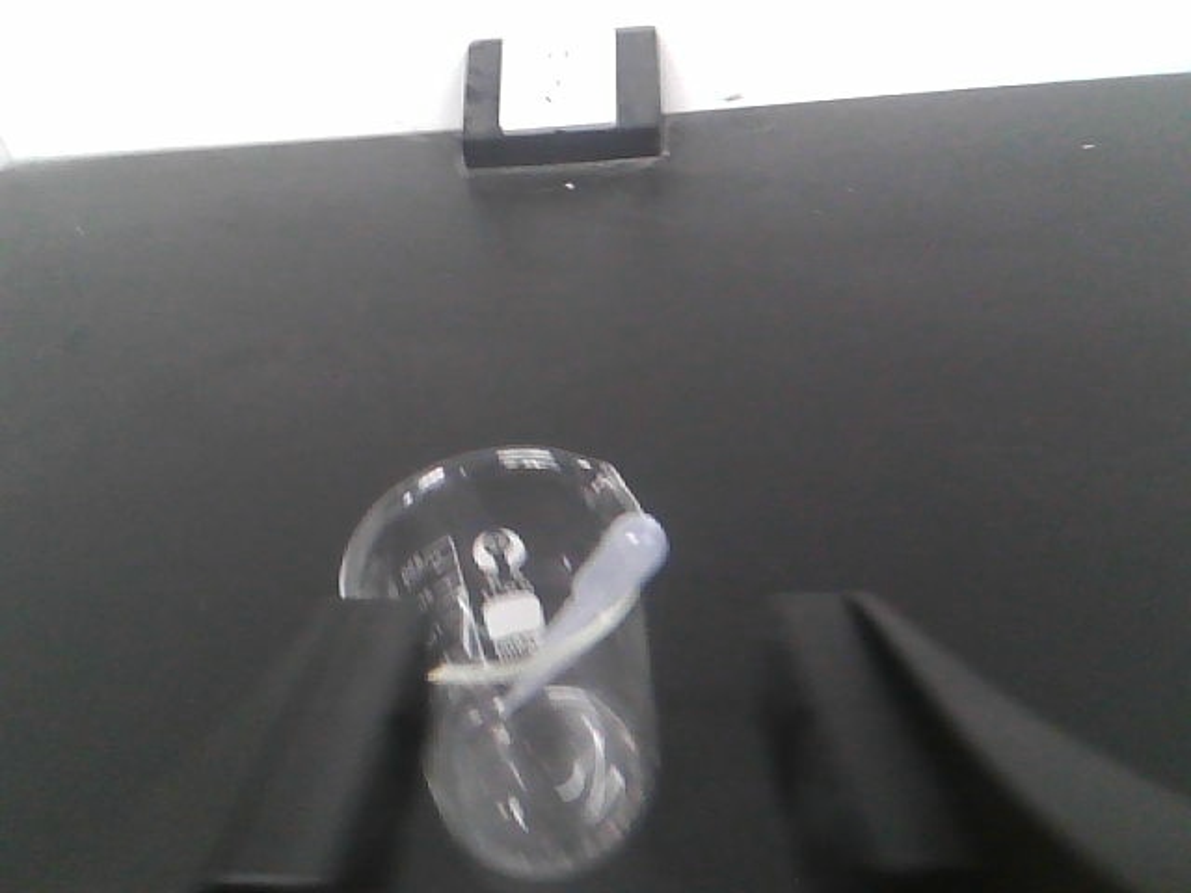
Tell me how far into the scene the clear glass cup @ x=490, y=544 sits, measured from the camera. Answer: about 26.1 cm
